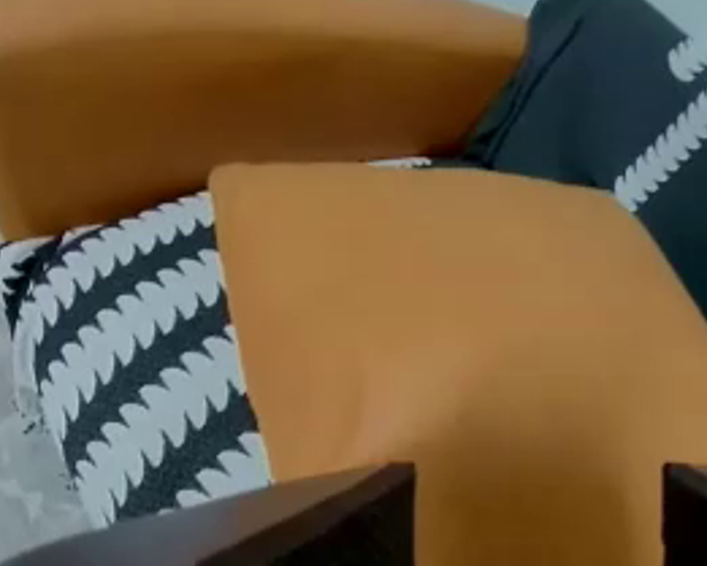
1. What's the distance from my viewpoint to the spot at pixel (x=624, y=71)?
Somewhere near 38.3 centimetres.
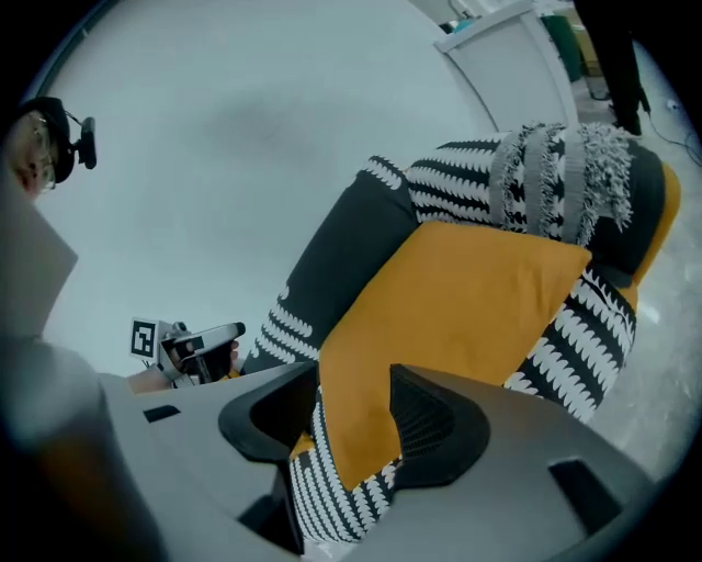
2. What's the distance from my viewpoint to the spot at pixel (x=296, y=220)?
Somewhere near 48.2 centimetres.
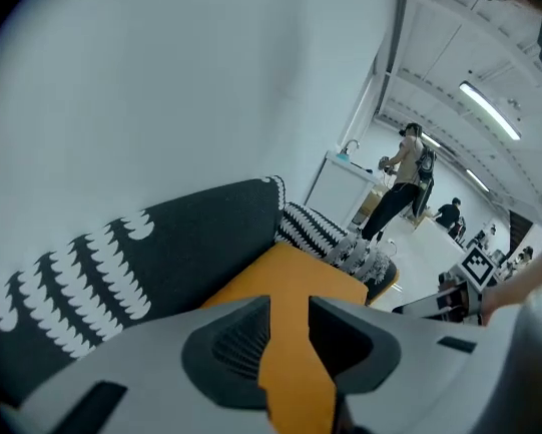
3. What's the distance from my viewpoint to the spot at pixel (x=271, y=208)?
Somewhere near 51.6 centimetres.
